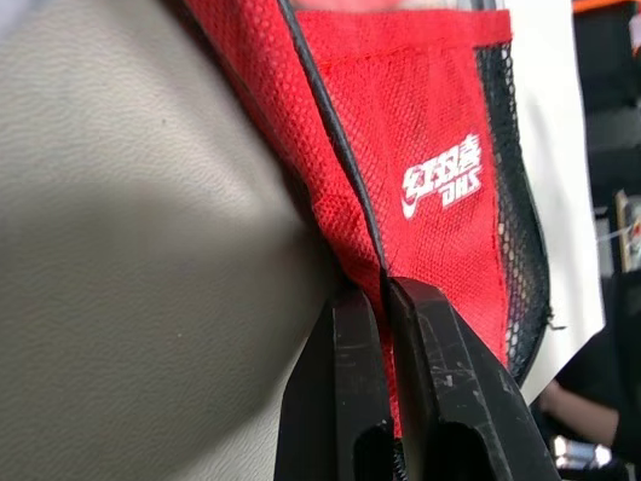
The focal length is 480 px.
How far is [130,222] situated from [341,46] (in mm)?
53

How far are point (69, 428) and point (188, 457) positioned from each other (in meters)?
0.021

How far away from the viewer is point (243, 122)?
83 mm

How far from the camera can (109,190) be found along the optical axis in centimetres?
7.0

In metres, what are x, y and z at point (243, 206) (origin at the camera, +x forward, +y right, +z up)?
(0.090, -0.014, 0.006)

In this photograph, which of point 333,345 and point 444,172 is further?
point 444,172

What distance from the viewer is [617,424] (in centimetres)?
88.9

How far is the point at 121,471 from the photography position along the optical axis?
0.070 metres

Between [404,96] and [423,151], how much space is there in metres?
0.016

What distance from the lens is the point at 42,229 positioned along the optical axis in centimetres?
6.4

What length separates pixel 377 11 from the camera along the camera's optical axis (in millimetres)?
111

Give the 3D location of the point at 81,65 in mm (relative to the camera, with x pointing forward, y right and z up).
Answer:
(67, -34, 25)

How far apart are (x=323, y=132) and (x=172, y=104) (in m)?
0.025

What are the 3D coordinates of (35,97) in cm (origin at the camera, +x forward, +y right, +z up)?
(6.4, -3.8, 1.9)

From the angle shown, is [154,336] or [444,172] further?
[444,172]

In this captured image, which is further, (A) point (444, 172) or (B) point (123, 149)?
(A) point (444, 172)

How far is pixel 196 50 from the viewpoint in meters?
0.078

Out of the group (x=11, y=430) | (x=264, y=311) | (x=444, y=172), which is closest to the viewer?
(x=11, y=430)

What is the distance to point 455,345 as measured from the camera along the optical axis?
70mm

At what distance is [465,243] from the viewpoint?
0.142m

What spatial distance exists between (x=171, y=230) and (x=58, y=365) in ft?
0.084

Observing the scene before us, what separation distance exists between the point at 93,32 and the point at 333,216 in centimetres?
4.7

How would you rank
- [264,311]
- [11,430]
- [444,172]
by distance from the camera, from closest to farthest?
1. [11,430]
2. [264,311]
3. [444,172]
